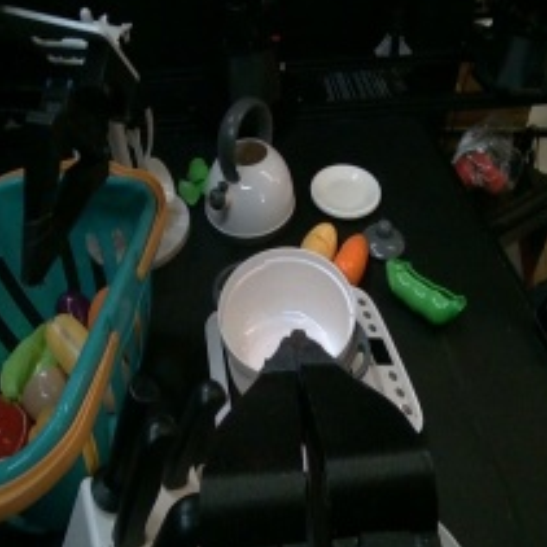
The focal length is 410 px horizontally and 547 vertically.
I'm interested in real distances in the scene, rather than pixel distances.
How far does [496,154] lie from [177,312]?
0.815 metres

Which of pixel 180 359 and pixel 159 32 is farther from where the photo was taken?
pixel 159 32

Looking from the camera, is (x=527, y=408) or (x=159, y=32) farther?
(x=159, y=32)

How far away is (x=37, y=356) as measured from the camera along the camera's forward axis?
1.329 ft

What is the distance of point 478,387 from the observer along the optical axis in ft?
1.297

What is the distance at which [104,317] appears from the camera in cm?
29.7

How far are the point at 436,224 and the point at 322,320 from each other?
0.857 feet

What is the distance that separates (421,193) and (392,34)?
0.469 meters

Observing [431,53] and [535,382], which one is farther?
[431,53]

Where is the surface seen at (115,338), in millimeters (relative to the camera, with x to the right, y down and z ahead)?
(-115, 36, 299)

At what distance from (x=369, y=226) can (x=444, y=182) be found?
16.0 cm

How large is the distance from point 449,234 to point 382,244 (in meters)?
0.099

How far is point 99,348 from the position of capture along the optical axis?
0.926 ft

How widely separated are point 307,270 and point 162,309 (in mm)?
194

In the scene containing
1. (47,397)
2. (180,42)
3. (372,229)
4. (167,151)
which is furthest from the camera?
(180,42)

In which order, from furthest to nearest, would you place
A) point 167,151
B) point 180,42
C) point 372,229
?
point 180,42, point 167,151, point 372,229

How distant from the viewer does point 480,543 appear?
311mm

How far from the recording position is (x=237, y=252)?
1.791 feet

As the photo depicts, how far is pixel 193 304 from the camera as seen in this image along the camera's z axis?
0.489 metres

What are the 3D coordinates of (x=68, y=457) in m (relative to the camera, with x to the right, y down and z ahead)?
(-0.122, 0.083, 0.242)

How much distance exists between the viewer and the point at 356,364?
32.8 cm

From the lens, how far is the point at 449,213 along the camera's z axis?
0.569 m

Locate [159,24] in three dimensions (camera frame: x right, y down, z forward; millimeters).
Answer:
(-233, -382, 848)
